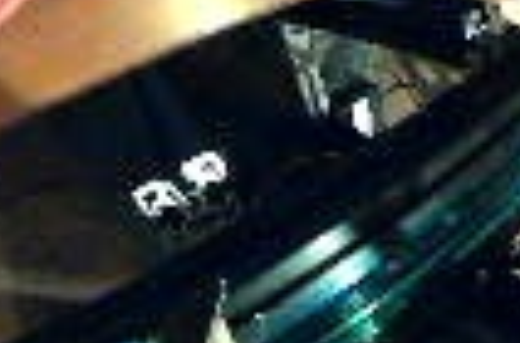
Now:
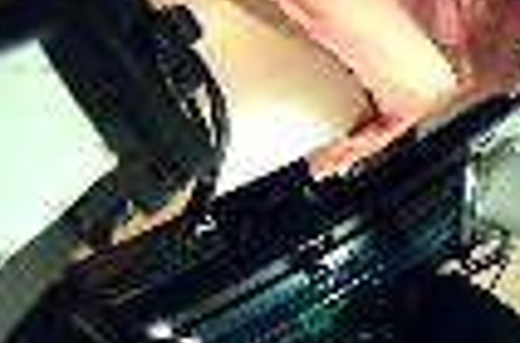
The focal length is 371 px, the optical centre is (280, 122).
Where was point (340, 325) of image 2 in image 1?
[409, 321]
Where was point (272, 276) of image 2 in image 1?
[330, 252]
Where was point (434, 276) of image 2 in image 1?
[509, 245]
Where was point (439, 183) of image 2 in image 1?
out of view
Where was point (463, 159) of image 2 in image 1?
out of view
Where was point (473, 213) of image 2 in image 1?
out of view
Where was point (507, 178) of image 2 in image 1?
out of view
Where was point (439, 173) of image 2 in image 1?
out of view
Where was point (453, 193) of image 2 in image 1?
out of view
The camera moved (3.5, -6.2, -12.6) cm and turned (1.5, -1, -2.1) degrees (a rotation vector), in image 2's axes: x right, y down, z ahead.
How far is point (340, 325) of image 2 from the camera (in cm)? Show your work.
Same point in image 1: (409, 321)
Lens distortion: too large to triangulate
Depth ≈ 39.2 cm
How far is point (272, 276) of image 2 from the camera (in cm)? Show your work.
Same point in image 1: (330, 252)
Lens distortion: too large to triangulate
Depth ≈ 31.6 cm
